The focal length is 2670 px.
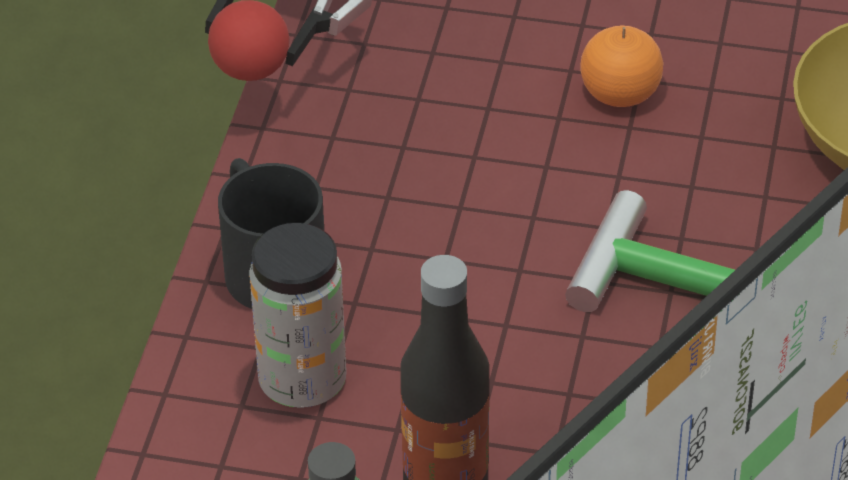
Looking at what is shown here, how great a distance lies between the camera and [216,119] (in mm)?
3133

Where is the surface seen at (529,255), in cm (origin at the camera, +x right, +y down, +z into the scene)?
(8.1, 1.2, 205.4)

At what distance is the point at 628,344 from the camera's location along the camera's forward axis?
6.522 feet

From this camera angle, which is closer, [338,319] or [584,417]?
[584,417]

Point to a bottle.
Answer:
[444,383]

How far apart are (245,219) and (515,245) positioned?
20.9 centimetres

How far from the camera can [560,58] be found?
221.3 centimetres

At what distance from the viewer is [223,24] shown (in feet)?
6.815

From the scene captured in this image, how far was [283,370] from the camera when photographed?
1.914m

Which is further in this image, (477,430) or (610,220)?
(610,220)

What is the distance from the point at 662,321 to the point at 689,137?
0.204 metres

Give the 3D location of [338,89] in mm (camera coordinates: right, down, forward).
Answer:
(-70, -123, 2189)

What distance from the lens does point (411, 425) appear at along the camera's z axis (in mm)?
1802

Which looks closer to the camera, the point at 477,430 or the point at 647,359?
the point at 647,359

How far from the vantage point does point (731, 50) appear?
221.7 centimetres

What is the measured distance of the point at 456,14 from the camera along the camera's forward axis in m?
2.253

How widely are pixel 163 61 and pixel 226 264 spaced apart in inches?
48.46

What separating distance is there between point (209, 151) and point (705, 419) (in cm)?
169.0
